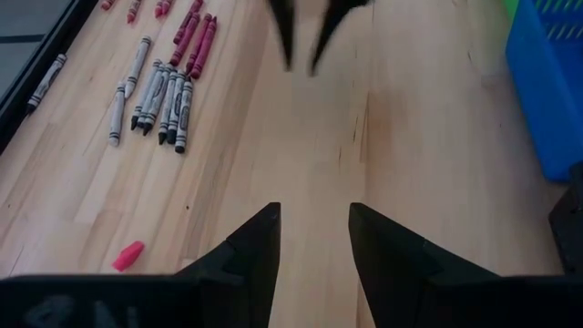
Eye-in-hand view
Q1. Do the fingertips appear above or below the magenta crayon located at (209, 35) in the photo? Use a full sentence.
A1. In the photo, the fingertips are below the magenta crayon located at (209, 35).

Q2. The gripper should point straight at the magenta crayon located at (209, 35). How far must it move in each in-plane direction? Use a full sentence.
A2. Lining the jaws up with the magenta crayon located at (209, 35) requires a translation of 0.106 m left and 0.082 m up.

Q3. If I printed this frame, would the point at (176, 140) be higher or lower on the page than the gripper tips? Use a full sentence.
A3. The point at (176, 140) is higher in the frame.

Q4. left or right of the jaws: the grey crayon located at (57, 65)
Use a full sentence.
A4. Aligning the TCP with the grey crayon located at (57, 65) requires a shift to the left.

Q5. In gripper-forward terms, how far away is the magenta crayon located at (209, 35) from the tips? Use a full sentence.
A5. The remaining forward travel before the fingers are even with the magenta crayon located at (209, 35) is 0.267 m.

